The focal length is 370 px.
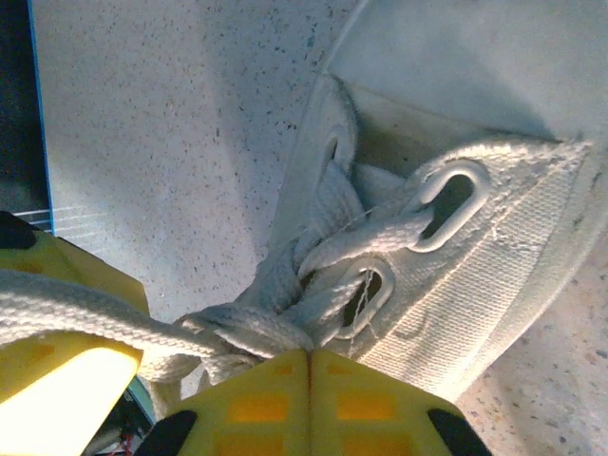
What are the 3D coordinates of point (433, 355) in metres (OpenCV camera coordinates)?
(0.032, 0.031, 0.093)

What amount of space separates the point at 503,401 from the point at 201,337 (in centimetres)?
11.4

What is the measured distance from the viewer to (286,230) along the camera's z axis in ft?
0.391

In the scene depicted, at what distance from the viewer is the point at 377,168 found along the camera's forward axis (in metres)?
0.097

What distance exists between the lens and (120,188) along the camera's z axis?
1.150 feet

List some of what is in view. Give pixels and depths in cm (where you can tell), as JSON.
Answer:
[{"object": "crossed laces", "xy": [248, 328]}, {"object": "shoe", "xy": [494, 238], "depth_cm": 8.2}]

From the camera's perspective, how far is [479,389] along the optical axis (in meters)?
0.141

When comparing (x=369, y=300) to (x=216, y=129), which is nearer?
(x=369, y=300)

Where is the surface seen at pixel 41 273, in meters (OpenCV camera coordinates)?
(-0.064, 0.010, 0.089)

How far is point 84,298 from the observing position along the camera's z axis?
81mm

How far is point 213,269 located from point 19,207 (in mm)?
488

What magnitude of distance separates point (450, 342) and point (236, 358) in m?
0.054

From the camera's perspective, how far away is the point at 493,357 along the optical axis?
9.8cm

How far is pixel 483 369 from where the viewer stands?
0.100m

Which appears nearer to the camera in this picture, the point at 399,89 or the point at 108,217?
the point at 399,89

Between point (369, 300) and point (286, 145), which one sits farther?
point (286, 145)

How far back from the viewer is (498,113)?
75 mm
